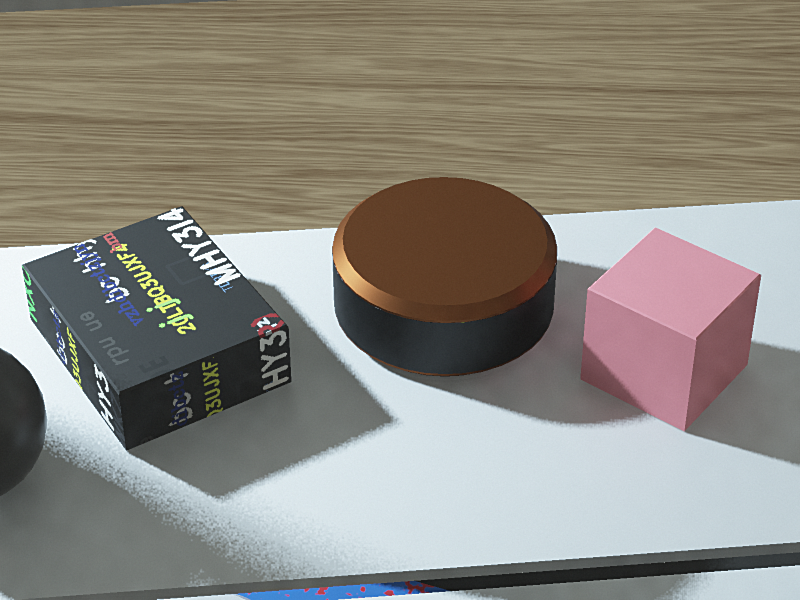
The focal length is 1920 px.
Input: Find the distance between the box at pixel column 157, row 326 and the camera.
Output: 27.4 inches
Input: What's the distance to the can at pixel column 444, row 276 from the camera position?
Output: 27.8 inches
Input: Does the gap between the lens and the spot at column 143, row 86 exceed 270 inches?
Output: no
Input: The cube at pixel column 669, row 327 — depth?
Output: 26.4 inches
